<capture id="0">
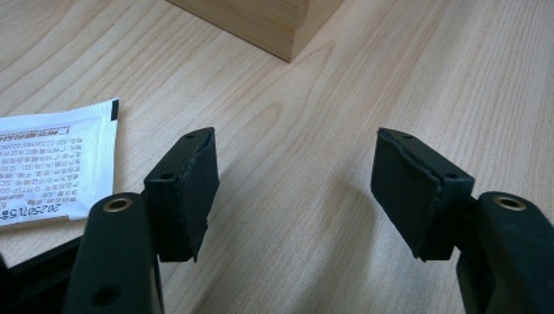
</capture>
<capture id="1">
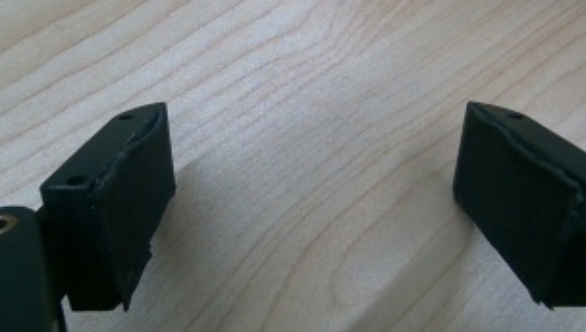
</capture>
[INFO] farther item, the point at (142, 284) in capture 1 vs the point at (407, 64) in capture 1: point at (407, 64) in capture 1
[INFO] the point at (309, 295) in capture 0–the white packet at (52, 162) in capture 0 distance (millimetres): 99
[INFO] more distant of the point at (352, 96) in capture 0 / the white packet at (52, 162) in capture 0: point at (352, 96) in capture 0
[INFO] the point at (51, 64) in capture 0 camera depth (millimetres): 124
